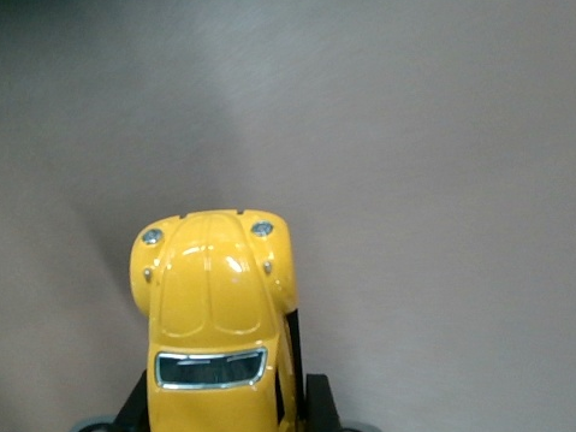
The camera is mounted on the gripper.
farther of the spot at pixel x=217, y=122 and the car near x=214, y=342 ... The spot at pixel x=217, y=122.
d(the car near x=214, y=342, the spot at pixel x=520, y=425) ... 8 in.
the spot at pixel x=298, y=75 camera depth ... 8 in.
